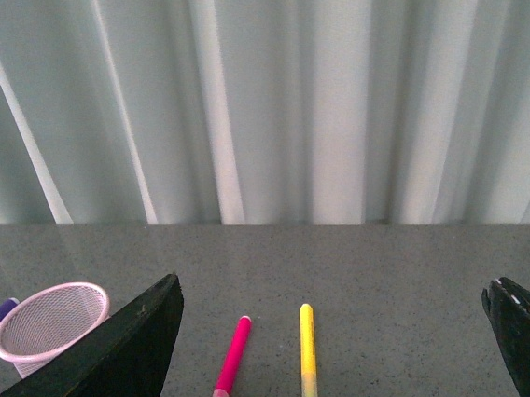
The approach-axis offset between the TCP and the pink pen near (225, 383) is 15.3 cm.
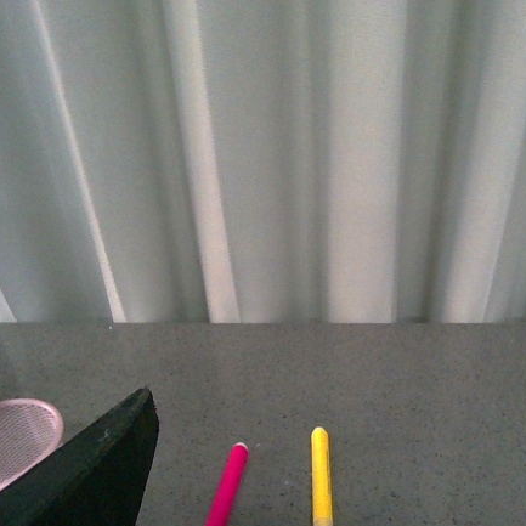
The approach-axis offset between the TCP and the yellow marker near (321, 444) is 24.2 cm.
